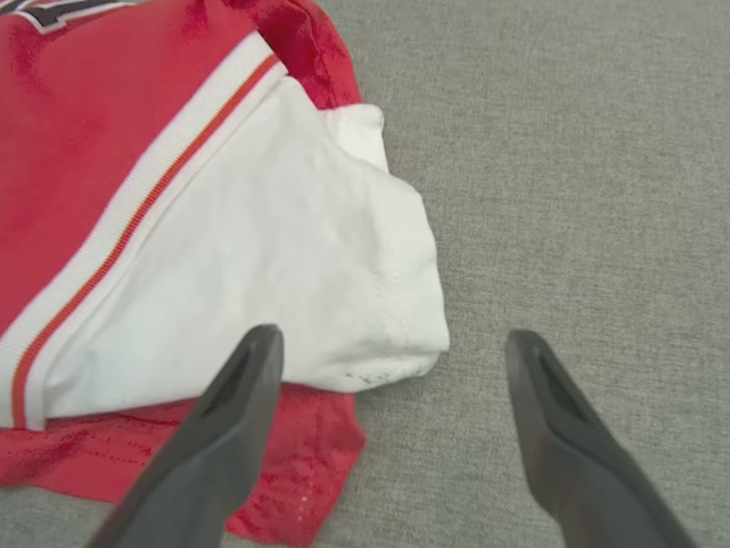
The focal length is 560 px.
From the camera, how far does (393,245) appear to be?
6.09 inches

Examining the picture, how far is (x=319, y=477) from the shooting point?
0.504ft

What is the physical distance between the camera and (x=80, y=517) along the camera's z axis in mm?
159

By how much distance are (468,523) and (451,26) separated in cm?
21.6

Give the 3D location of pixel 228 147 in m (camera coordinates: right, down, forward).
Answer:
(-0.045, -0.042, 0.187)

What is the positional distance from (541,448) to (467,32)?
0.23 m

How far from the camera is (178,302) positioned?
0.523 ft

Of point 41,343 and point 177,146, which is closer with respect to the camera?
point 41,343

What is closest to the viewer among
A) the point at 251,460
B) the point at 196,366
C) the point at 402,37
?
the point at 251,460

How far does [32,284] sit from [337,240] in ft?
0.30

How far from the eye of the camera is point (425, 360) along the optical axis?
0.501 feet

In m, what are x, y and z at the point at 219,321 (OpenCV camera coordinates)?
(-0.041, 0.013, 0.155)

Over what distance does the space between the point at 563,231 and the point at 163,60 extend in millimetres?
153

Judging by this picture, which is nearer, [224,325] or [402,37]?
[224,325]

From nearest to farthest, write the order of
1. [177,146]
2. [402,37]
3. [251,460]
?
1. [251,460]
2. [177,146]
3. [402,37]

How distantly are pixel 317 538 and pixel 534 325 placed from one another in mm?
95

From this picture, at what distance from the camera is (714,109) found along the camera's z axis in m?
0.23

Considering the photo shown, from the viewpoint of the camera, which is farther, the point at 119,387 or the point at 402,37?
the point at 402,37

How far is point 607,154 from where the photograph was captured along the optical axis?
22.1cm

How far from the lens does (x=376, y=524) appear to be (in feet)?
0.51

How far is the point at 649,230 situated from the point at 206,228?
15.5 centimetres

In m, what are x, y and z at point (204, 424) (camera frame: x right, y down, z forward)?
(-0.024, 0.022, 0.081)

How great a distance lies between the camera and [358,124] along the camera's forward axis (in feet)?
0.66
